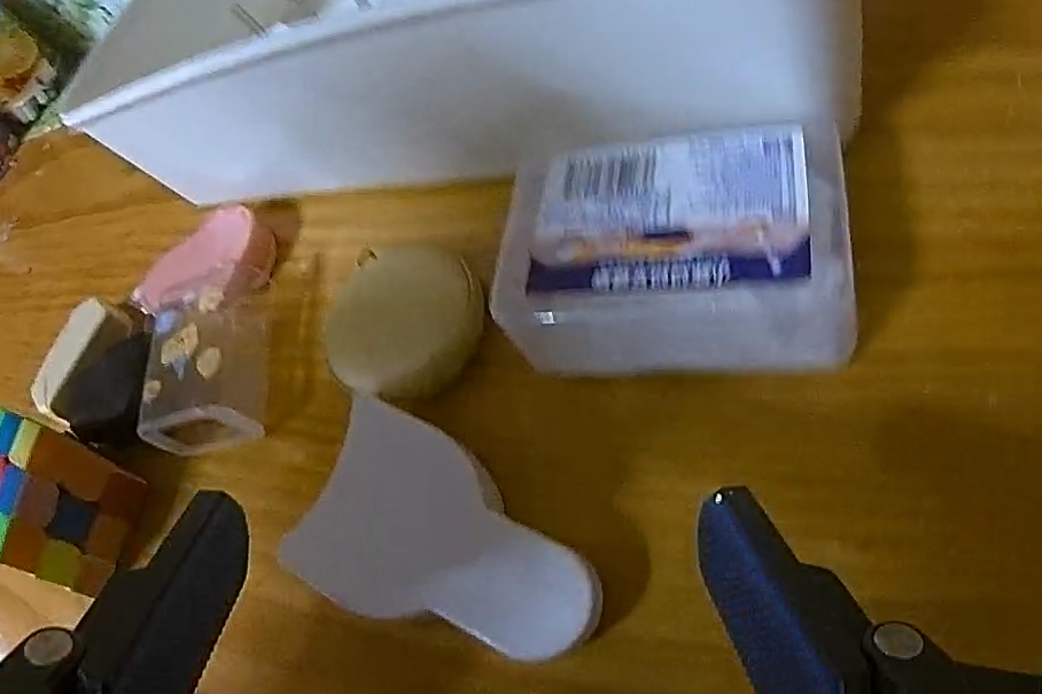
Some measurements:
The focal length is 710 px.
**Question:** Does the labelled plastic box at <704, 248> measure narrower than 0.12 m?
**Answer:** Yep

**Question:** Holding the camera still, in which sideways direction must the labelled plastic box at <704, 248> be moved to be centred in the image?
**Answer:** Left

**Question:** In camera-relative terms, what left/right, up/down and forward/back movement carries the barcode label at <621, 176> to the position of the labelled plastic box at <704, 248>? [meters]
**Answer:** Right by 0.015 m, down by 0.020 m, back by 0.021 m

